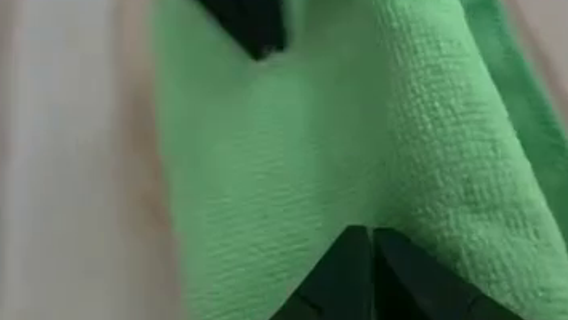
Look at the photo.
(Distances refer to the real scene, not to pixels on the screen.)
The spot at column 440, row 136 and the spot at column 389, row 112: distance? roughly 1.3 centimeters
I'm wondering how far the spot at column 357, row 263 is from the spot at column 429, row 280. My estimate is 1.2 centimeters.
Which of the spot at column 13, row 188 or the spot at column 285, row 202 is the shorter distance from the camera? The spot at column 285, row 202 is closer to the camera.
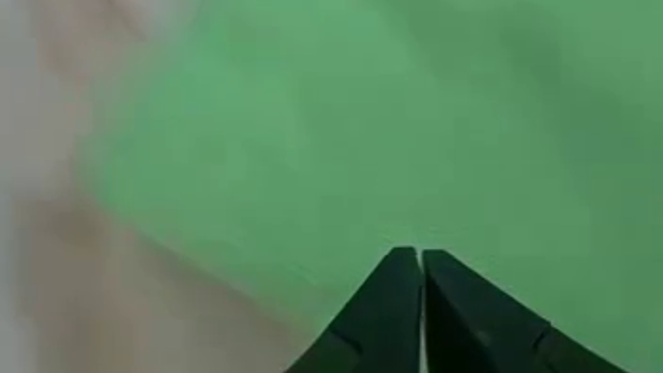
The spot at column 312, row 231 and the spot at column 367, row 130: distance? roughly 3.1 centimeters
I'm wondering how far the spot at column 434, row 145 is from the spot at column 31, row 231. My estimate is 13.3 centimeters.
Which of the spot at column 183, row 21 or the spot at column 287, row 320 is the shorter distance from the camera? The spot at column 287, row 320 is closer to the camera.
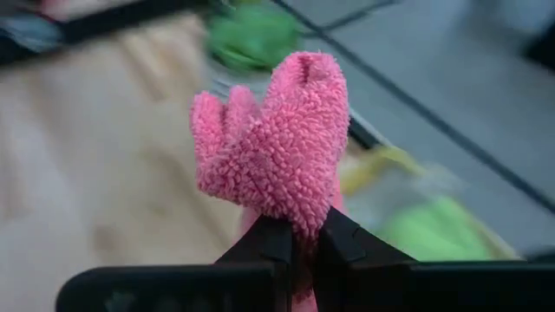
The spot at column 282, row 223 and the spot at column 469, row 158: distance? roughly 147.9 centimeters
I'm wondering how far the spot at column 273, row 113 is from the spot at column 125, row 131. My estimate is 39.9 centimeters.
Which of the spot at column 273, row 113 or the spot at column 125, row 131 is the shorter distance from the camera? The spot at column 273, row 113 is closer to the camera.
